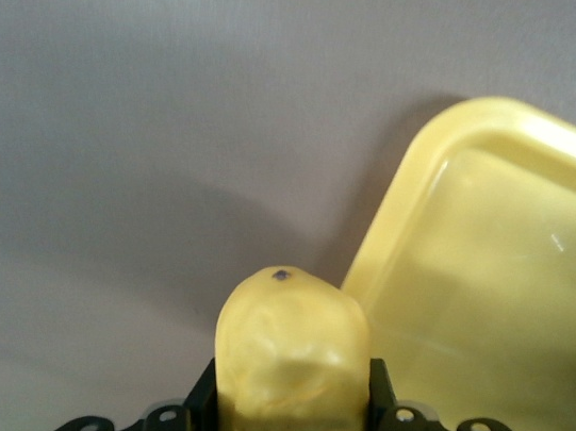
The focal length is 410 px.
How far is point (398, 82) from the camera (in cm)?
20.0
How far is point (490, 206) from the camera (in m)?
0.21
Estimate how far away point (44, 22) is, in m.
0.21
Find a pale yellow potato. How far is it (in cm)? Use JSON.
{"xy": [289, 354], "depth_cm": 12.5}
